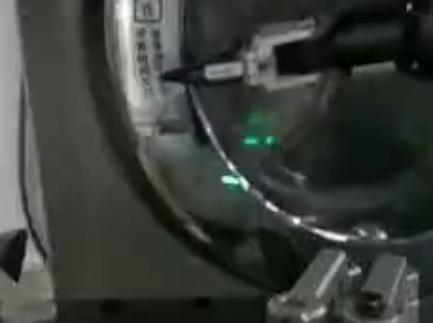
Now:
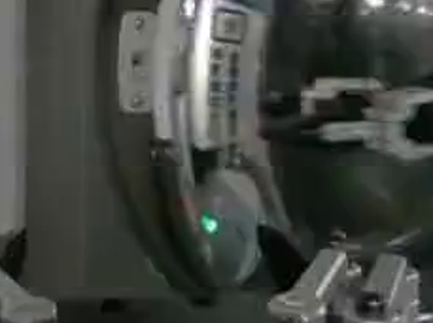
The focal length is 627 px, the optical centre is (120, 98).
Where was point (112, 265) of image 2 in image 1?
[126, 230]
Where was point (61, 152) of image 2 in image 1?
[66, 135]
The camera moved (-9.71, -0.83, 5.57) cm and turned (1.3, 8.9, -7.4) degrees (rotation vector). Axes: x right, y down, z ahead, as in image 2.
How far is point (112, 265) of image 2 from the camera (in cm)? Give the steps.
Same point in image 1: (126, 230)
Lens distortion: small
Without the rotation = (126, 230) rotated by (-1.3, -8.9, 7.4) degrees = (10, 240)
Shift in x = 10 - 112 = -102 px
Pixels from centre = 10 - 120 = -110 px
Depth = (focal length * move right - pixels from centre * move ahead) / shift = (627 * (-9.71) - (-110) * 5.57) / (-102) = (-6088.17 - (-612.7)) / (-102) = -5475.47 / (-102) = 53.7 cm
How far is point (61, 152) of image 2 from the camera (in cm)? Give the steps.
Same point in image 1: (66, 135)
Lens distortion: small
Without the rotation = (66, 135) rotated by (-1.3, -8.9, 7.4) degrees = (-40, 137)
Shift in x = -40 - 61 = -101 px
Pixels from centre = -40 - 120 = -160 px
Depth = (focal length * move right - pixels from centre * move ahead) / shift = (627 * (-9.71) - (-160) * 5.57) / (-101) = (-6088.17 - (-891.2)) / (-101) = -5196.97 / (-101) = 51.5 cm
